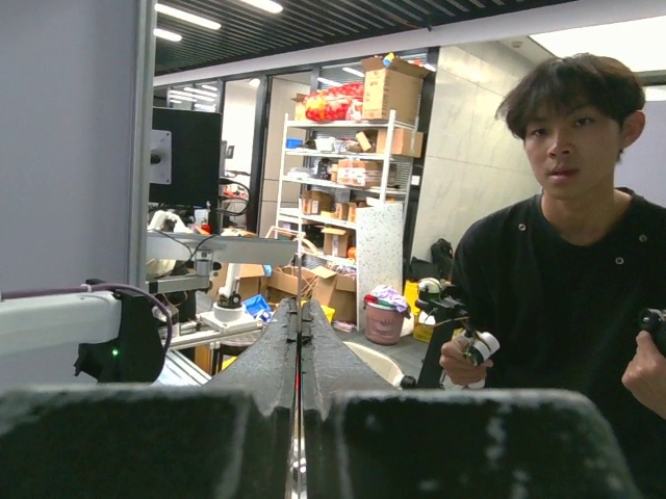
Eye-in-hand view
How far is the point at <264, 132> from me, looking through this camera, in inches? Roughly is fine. 214
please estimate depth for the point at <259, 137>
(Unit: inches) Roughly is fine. 215
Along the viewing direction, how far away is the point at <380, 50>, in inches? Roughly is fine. 177
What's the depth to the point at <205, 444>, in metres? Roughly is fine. 0.03
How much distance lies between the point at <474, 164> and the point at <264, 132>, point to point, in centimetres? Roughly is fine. 247
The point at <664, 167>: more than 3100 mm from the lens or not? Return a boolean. false
